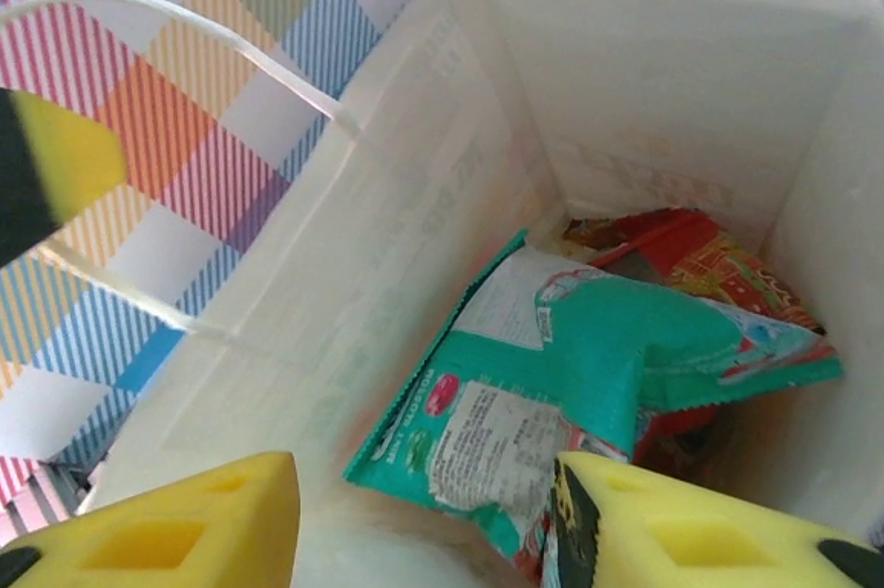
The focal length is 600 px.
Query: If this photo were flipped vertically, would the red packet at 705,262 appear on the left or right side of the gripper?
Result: right
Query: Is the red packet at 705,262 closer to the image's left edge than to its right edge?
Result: no
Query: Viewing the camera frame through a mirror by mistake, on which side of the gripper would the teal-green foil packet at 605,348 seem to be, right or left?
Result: left
